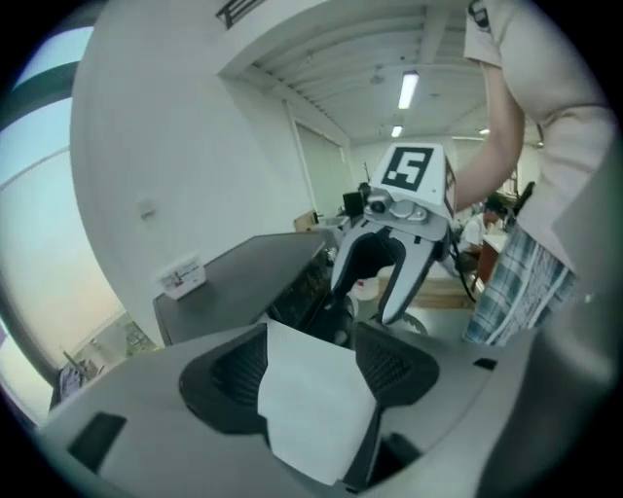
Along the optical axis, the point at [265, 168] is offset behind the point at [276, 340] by 113 centimeters.
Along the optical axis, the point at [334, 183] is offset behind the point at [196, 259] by 321 centimeters.
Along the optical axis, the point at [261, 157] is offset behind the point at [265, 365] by 124 centimeters.
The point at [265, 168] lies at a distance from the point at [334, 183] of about 266 centimeters.
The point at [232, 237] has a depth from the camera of 109 centimeters.
